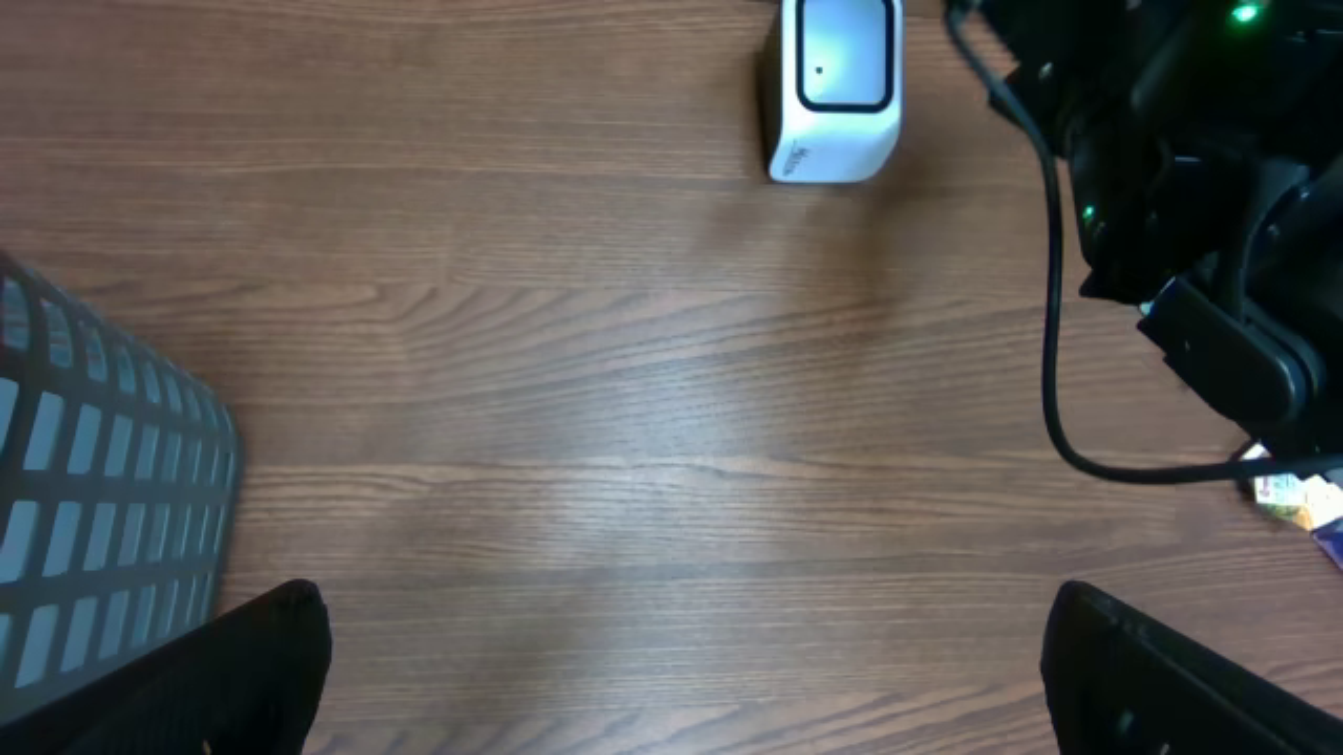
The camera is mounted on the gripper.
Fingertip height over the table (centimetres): 37.2
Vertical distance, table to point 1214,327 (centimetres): 28.1
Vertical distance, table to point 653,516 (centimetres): 0.0
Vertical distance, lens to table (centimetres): 47.2
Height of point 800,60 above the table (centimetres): 7.3
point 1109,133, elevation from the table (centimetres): 25.8
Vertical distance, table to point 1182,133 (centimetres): 29.4
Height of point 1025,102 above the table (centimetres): 21.4
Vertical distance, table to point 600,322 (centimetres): 0.0
